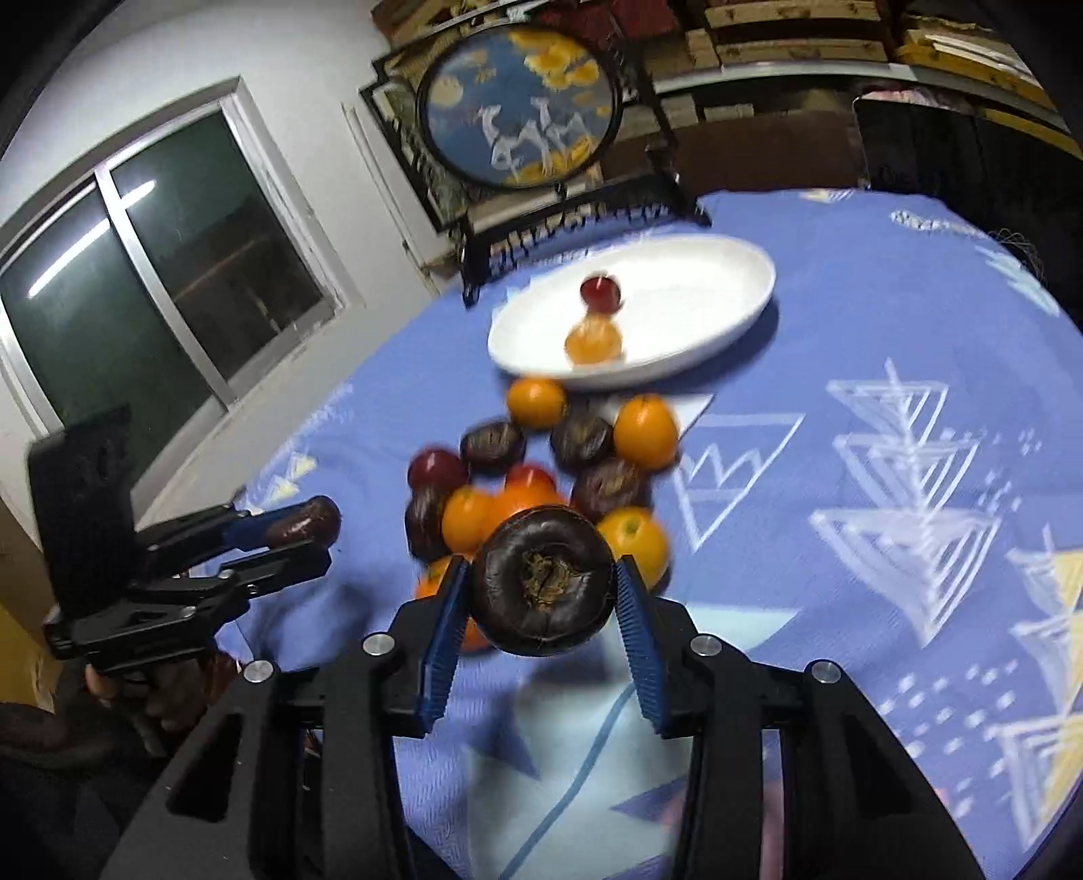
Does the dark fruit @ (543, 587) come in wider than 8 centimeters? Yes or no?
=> no
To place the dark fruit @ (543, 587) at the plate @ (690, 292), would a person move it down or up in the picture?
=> up
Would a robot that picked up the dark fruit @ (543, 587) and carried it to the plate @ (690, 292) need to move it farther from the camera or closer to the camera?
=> farther
